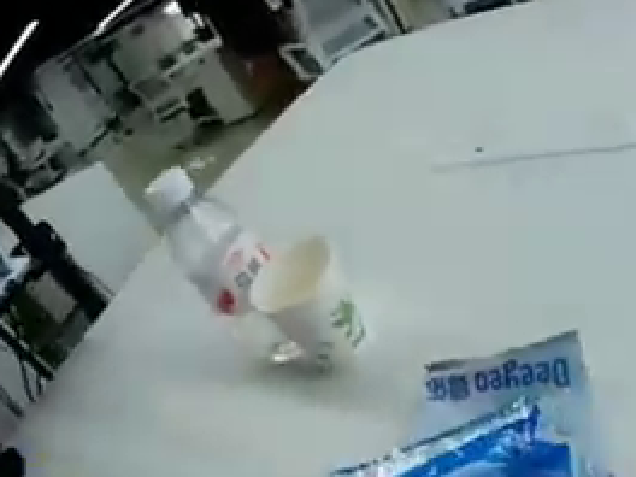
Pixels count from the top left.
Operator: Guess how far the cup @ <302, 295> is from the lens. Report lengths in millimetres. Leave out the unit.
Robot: 336
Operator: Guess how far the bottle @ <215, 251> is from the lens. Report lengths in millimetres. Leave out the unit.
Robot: 359
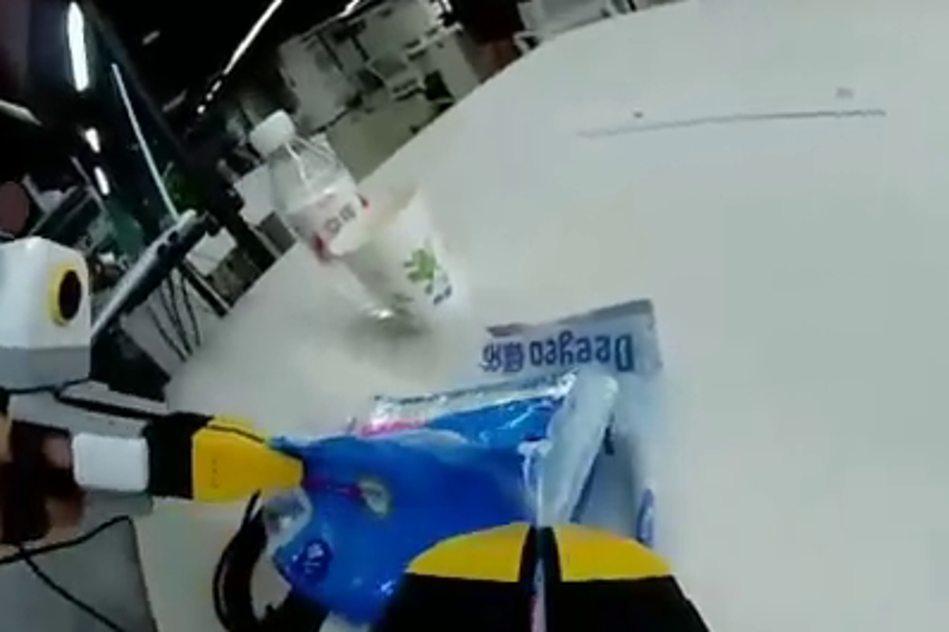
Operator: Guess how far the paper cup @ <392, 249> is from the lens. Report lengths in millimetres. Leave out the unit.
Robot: 302
